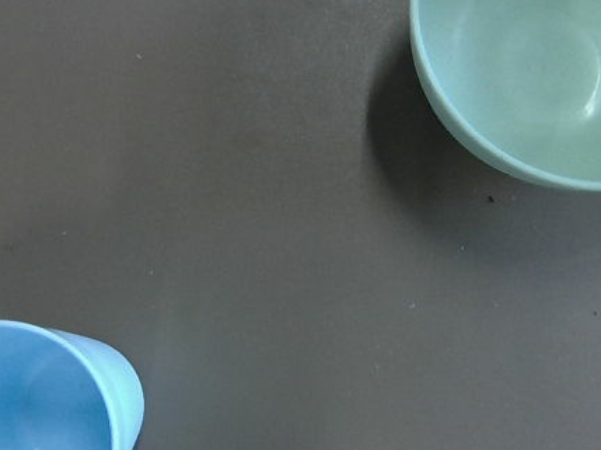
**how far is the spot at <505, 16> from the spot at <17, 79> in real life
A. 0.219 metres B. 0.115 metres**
A

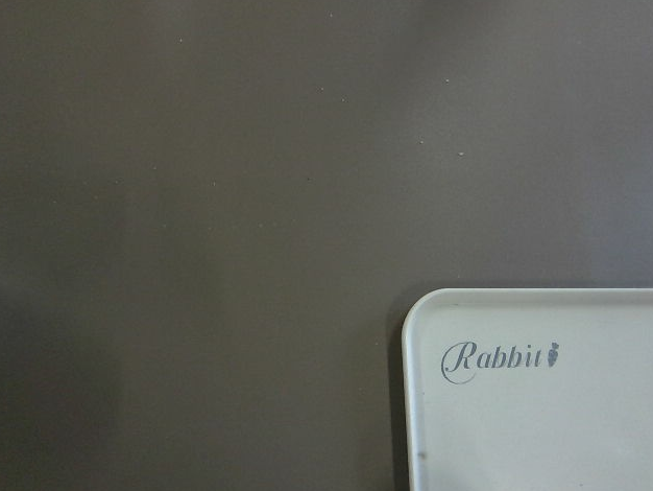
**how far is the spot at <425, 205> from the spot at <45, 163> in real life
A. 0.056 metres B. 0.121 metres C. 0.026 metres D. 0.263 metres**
D

